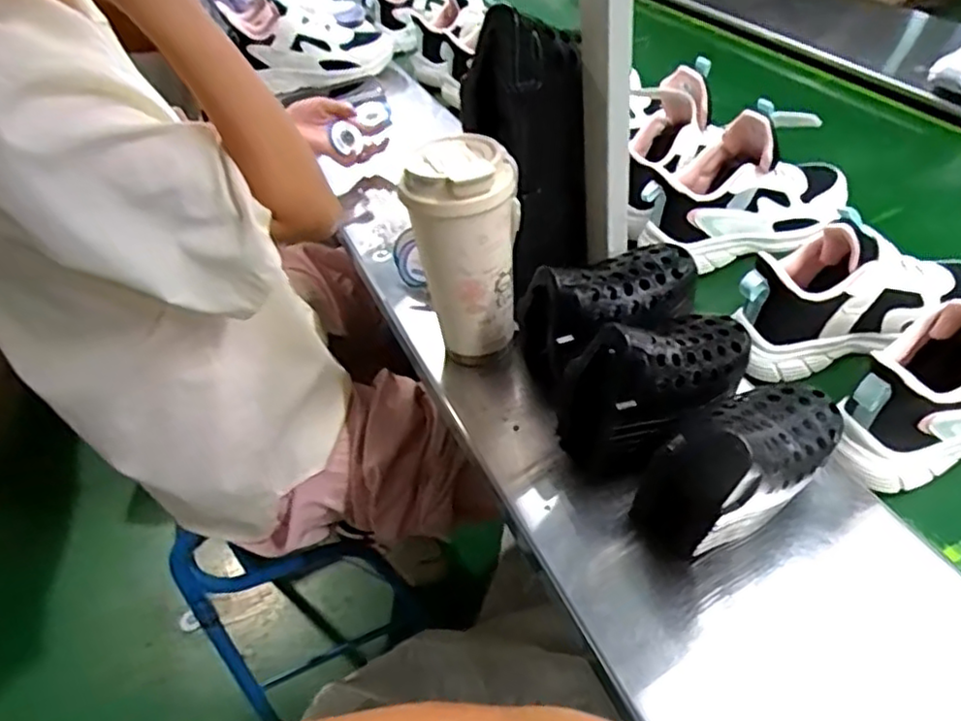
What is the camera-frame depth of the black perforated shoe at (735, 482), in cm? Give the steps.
Edge pixels: (651, 542), (823, 391)
Physical size parallel to the image plane ≈ 15.0 cm
Apparent size = sqrt((823 - 651)^2 + (542 - 391)^2) = 229 px
Focal length ≈ 670 px
Distance from the camera = focal length * physical size / apparent size = 670 * 15.0 / 229 = 43.9 cm
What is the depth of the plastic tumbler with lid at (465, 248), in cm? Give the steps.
Edge pixels: (442, 137), (506, 347)
Physical size parallel to the image plane ≈ 18.4 cm
Apparent size = sqrt((506 - 442)^2 + (347 - 137)^2) = 220 px
Distance from the camera = focal length * physical size / apparent size = 670 * 18.4 / 220 = 56.0 cm
